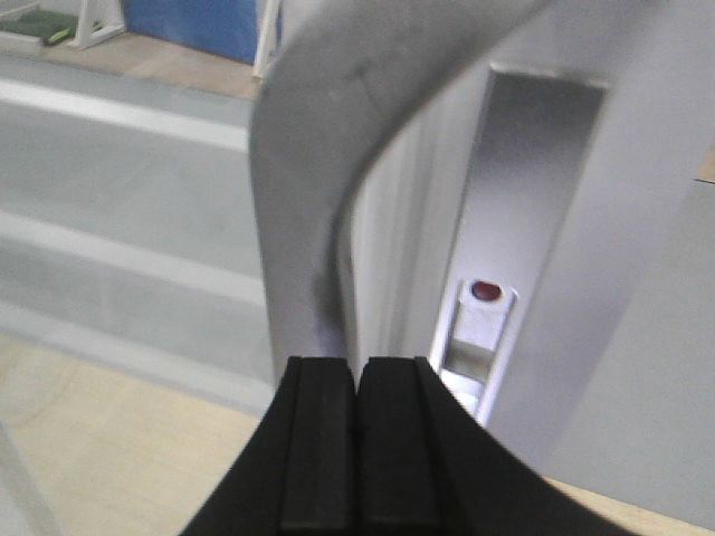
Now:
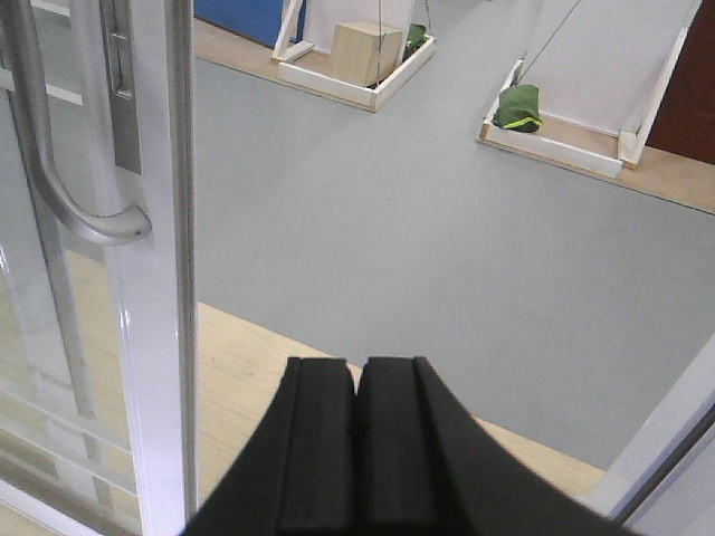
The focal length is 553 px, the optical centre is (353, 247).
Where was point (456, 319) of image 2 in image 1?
hidden
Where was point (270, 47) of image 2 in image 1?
[250, 64]
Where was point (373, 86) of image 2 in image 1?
hidden
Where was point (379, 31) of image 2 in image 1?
hidden
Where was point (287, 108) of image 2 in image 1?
hidden
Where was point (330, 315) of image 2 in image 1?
hidden
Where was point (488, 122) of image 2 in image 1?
hidden
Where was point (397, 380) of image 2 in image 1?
on the gripper
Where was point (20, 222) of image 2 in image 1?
out of view
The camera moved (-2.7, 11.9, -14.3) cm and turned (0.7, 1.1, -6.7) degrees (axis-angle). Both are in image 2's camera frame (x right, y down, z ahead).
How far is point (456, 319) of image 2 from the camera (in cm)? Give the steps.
Same point in image 1: hidden, so can't triangulate
Estimated depth ≈ 159.9 cm
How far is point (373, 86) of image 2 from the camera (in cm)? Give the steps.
Same point in image 1: hidden, so can't triangulate
Estimated depth ≈ 279.3 cm
